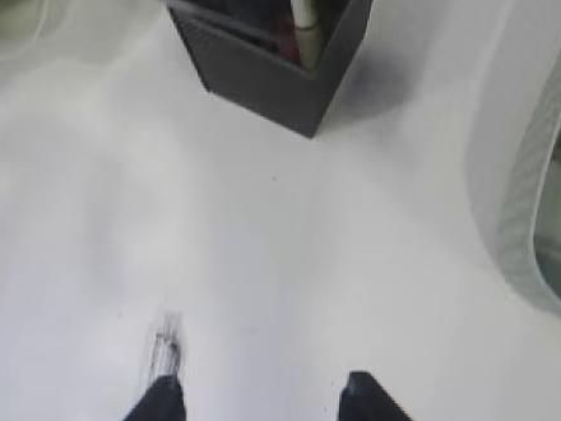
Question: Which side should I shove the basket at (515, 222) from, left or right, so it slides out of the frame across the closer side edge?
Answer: left

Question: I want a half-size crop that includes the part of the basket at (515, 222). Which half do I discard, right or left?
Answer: left

